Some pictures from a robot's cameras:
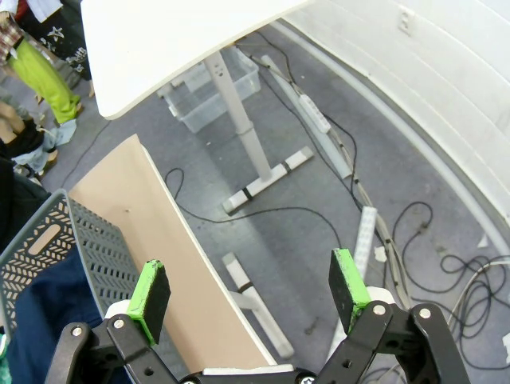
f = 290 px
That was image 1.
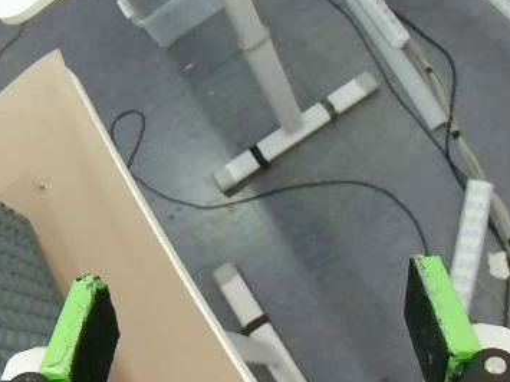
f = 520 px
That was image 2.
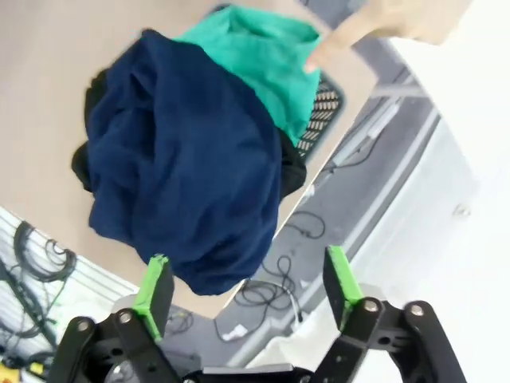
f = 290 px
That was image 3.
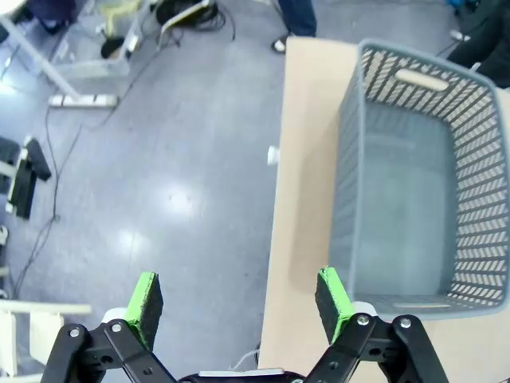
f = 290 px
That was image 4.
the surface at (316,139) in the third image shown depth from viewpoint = 0.39m
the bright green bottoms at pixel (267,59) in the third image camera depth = 0.32m
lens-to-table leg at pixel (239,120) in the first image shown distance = 0.94m
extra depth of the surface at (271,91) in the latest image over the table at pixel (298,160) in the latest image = 0.92m
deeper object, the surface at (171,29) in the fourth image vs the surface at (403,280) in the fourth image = the surface at (171,29) in the fourth image
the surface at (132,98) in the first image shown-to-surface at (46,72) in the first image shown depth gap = 1.12m
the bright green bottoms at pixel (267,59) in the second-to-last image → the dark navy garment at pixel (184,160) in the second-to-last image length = 0.19m
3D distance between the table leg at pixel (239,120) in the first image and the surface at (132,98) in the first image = 0.44m
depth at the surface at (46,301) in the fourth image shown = 1.11m
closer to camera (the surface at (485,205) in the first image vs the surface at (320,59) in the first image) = the surface at (485,205) in the first image
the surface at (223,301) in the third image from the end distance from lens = 1.31m
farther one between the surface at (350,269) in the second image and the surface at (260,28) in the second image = the surface at (350,269) in the second image
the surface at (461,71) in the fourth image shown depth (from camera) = 0.29m
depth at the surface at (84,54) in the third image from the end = 1.73m
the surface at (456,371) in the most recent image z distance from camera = 0.32m
